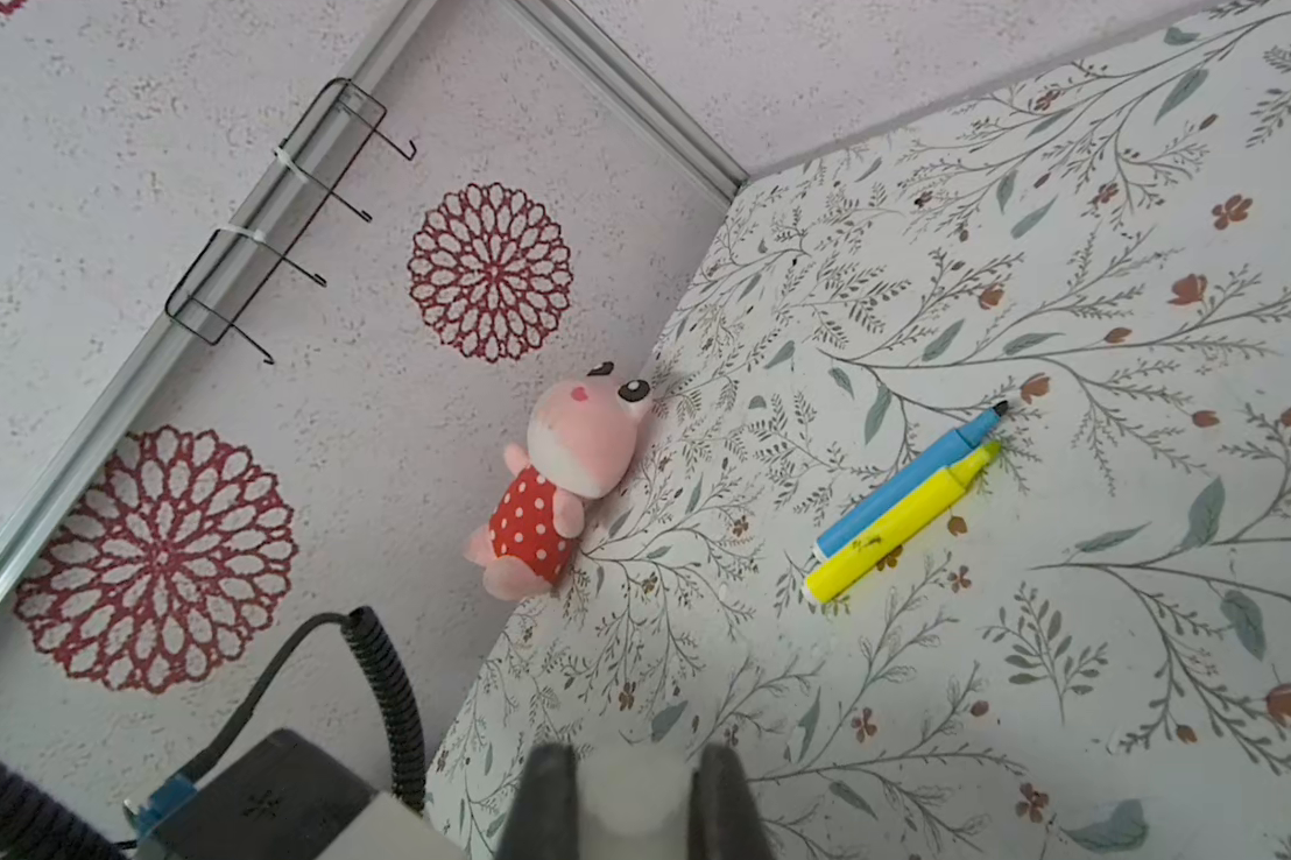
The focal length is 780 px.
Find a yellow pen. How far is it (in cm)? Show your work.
Location: (943, 488)
Edges: (811, 594), (999, 444)
Size in pixels = √((999 − 811)² + (594 − 444)²) = 241 px
Actual size ≈ 11.7 cm
Depth = focal length × actual size / size in pixels = 780 × 11.7 / 241 = 37.9 cm
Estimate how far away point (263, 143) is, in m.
0.70
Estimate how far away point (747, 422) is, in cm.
57.2
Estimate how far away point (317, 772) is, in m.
0.14
